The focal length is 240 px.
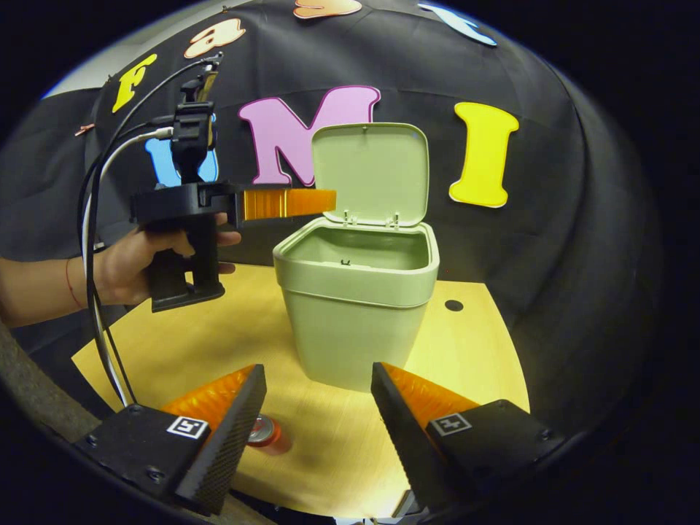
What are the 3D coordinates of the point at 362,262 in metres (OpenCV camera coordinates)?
(0.025, 0.001, 0.472)

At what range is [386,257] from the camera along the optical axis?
1.483 ft

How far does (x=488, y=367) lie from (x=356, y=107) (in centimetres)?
70.0

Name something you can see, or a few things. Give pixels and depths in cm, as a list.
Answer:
- can (268,434): 18.5 cm

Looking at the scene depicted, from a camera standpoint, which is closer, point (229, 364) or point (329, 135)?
point (329, 135)

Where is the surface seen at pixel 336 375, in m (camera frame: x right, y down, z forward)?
(-0.016, 0.207, 0.338)

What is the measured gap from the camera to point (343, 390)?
1.157 ft

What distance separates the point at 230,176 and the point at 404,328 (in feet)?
2.036

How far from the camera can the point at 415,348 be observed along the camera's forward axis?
0.464 meters

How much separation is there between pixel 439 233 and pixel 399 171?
0.988 ft

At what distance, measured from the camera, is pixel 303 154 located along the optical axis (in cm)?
51.0

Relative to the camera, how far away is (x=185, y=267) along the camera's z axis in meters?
0.160

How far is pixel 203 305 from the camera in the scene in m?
0.571

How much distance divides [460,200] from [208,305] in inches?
29.66

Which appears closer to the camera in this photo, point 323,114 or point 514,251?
point 323,114

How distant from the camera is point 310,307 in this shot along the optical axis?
27.7cm

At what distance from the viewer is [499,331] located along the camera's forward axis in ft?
1.593
